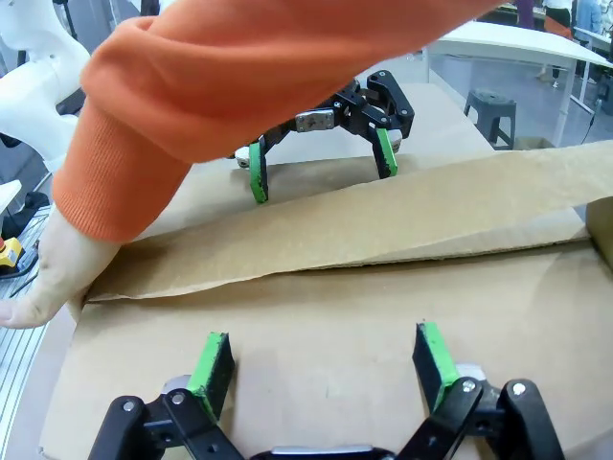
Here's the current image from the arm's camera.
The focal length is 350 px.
Using depth, how far is the spot at pixel 529,57 from the spot at pixel 539,444?

1593 mm.

The spot at pixel 210,416 further away than the spot at pixel 262,423? Write 1 for yes and 0 for no.

0

Is the spot at pixel 50,397 more remote from the camera than the spot at pixel 42,277? Write 1 for yes and 0 for no.

1

Estimate how far the spot at pixel 262,423 lies from the spot at pixel 50,397 in the physical scene.

279 mm.

Under 500 mm from the camera, the spot at pixel 529,57? Write 1 for yes and 0 for no.

0

At what distance from the camera does the spot at pixel 539,444 appear?

66 mm.

